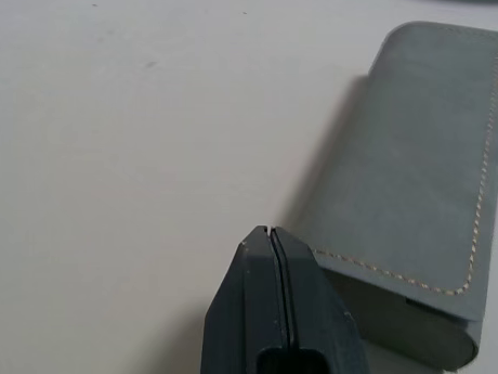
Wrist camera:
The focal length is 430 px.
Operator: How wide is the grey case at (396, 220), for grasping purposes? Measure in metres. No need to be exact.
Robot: 0.06 m wide.
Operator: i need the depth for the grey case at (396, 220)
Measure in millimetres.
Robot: The camera is 136 mm from the grey case at (396, 220).
